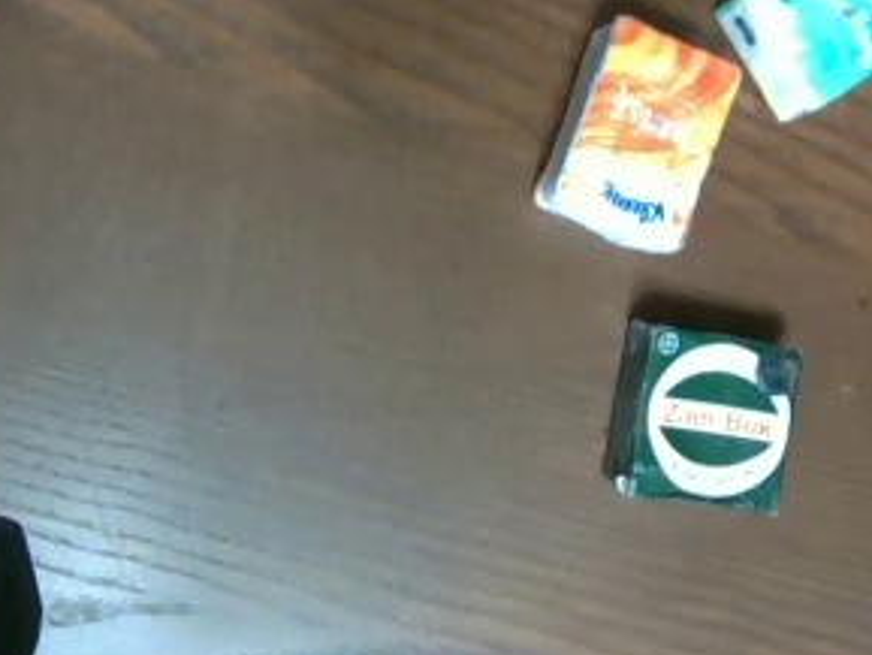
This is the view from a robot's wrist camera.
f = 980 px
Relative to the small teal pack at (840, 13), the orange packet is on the left in the image.
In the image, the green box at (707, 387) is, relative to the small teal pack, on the left.
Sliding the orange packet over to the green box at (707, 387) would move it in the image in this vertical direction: down.
